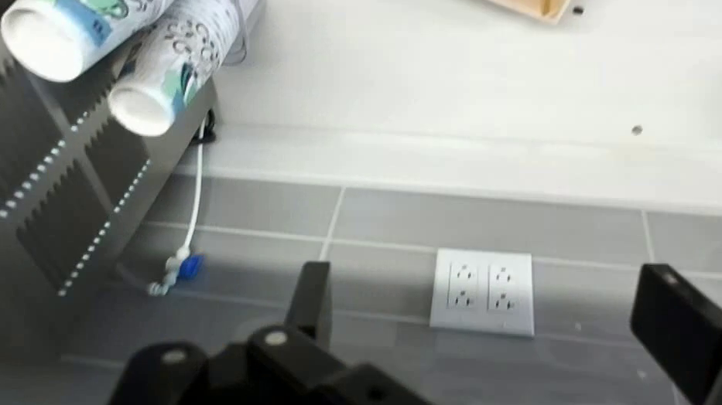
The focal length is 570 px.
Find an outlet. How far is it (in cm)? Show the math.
Pixel: (480, 290)
Edge pixels: (432, 288), (533, 295)
Span in the image = √((533 − 432)² + (295 − 288)²) = 101 px
Actual span ≈ 13.0 cm
Distance = focal length × actual span ÷ span in the image = 570 × 13.0 ÷ 101 = 73.4 cm
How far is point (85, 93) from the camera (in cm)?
57.4
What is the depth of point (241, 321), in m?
0.717
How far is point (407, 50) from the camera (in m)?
0.775
